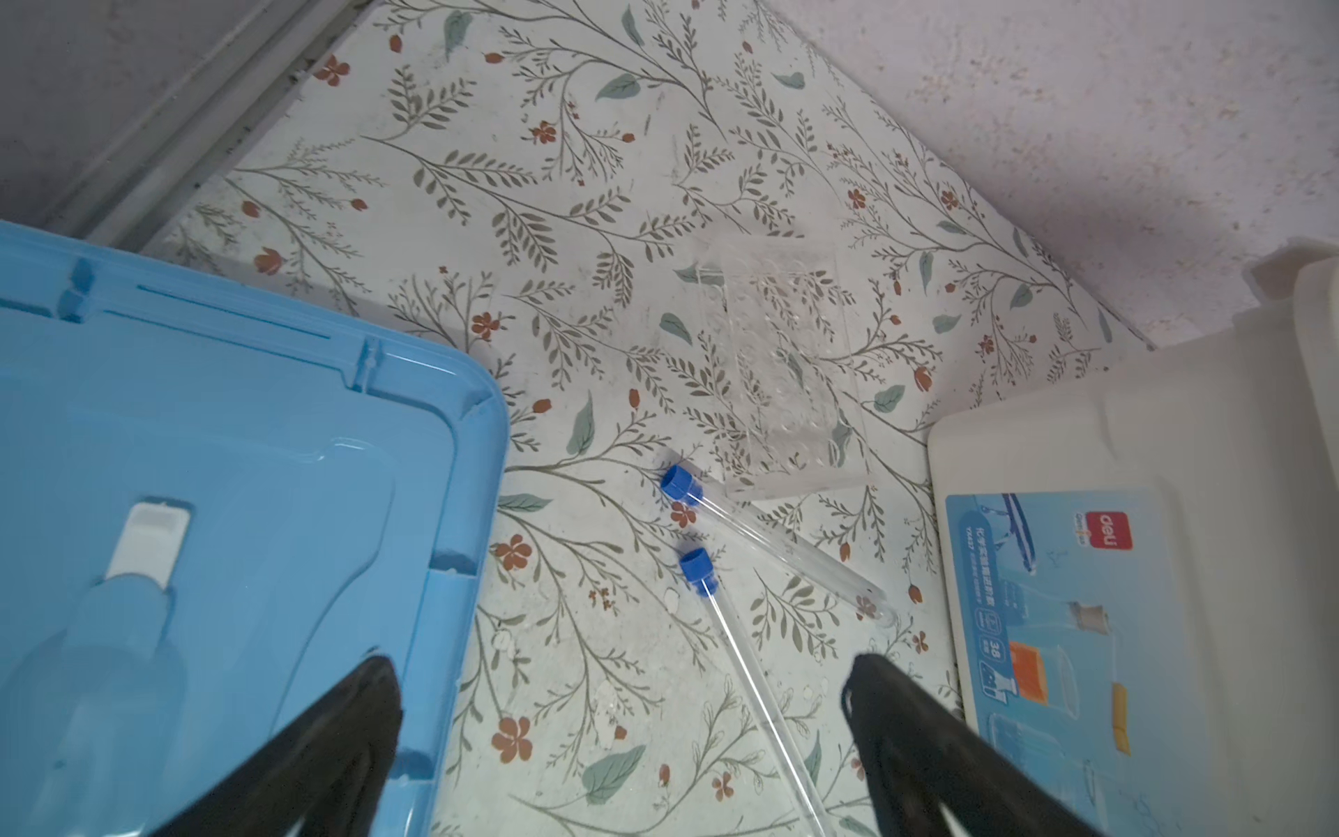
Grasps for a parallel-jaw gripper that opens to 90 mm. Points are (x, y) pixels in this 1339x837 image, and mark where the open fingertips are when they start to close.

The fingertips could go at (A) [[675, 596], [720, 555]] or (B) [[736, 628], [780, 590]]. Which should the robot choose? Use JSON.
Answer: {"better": "A", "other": "misses"}

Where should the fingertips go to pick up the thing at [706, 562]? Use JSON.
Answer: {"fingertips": [[667, 591], [722, 555]]}

